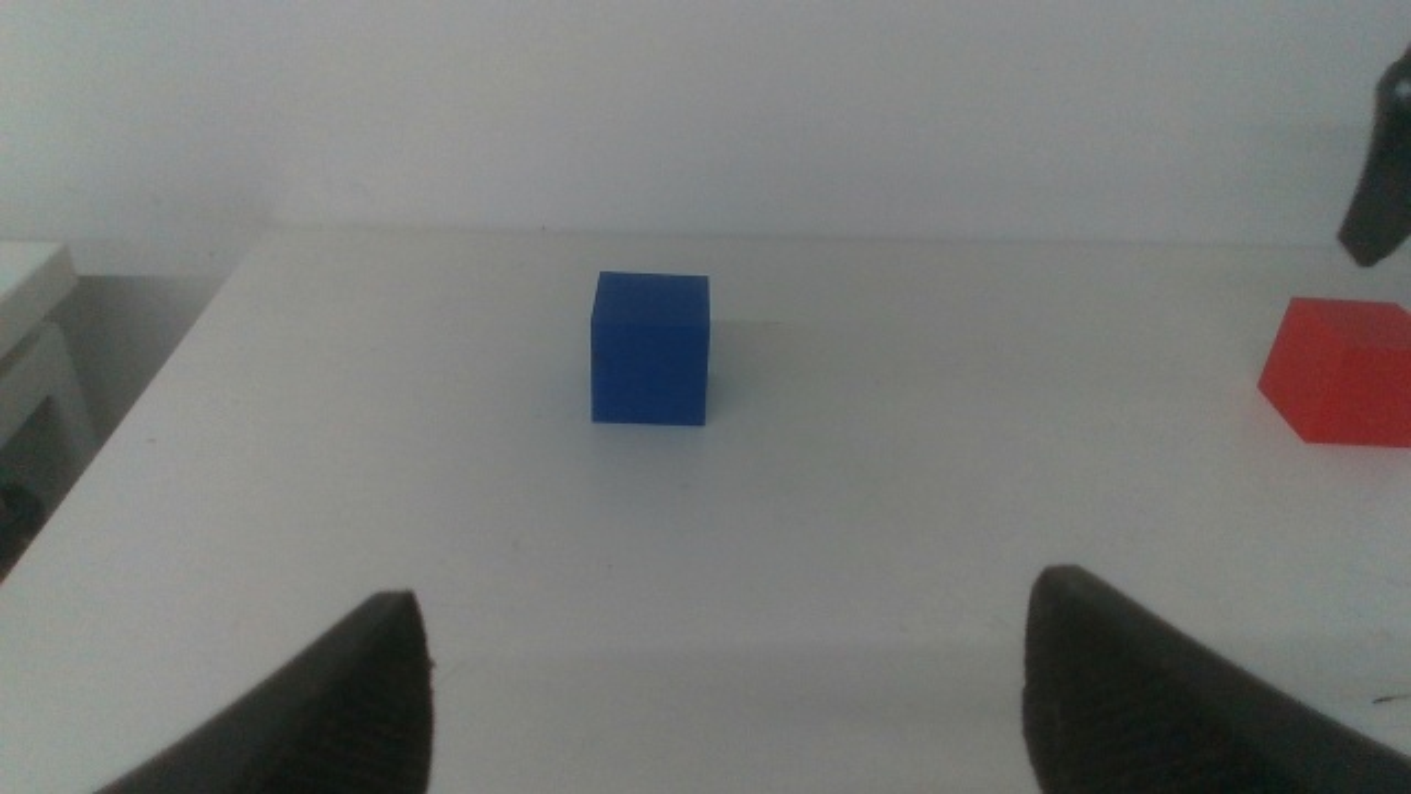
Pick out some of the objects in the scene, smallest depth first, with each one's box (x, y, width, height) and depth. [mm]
- blue cube: [591, 271, 119, 155], 410 mm
- red cube: [1259, 298, 152, 150], 433 mm

